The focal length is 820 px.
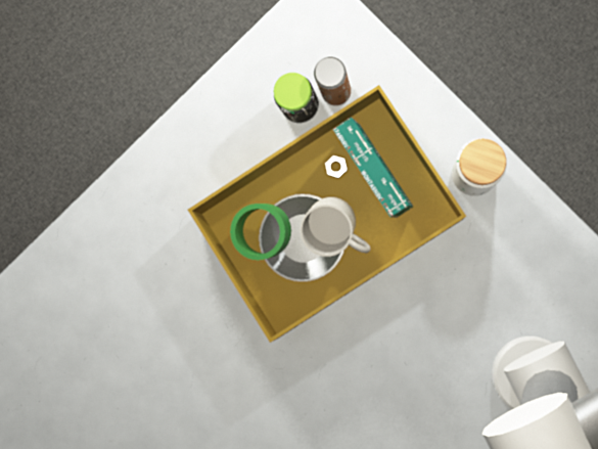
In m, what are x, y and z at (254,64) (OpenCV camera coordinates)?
(-0.079, -0.281, 1.456)

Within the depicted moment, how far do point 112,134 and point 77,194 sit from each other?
19.5 cm

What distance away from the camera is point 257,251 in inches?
56.30

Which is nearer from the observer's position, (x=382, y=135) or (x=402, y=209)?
(x=402, y=209)

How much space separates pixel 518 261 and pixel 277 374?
0.454 m

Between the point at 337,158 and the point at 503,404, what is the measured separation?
500 mm

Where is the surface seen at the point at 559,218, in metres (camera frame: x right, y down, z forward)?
(0.440, -0.010, 1.373)

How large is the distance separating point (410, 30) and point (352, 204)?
981 millimetres

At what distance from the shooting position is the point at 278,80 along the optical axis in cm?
133.9

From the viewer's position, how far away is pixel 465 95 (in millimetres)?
2204

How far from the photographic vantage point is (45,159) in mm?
2337

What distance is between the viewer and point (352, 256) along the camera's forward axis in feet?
4.623

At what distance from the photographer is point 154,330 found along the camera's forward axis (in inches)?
56.91

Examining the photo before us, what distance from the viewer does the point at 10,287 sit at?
1483mm

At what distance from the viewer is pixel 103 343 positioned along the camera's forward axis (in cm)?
145.5

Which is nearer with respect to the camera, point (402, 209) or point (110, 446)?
point (402, 209)
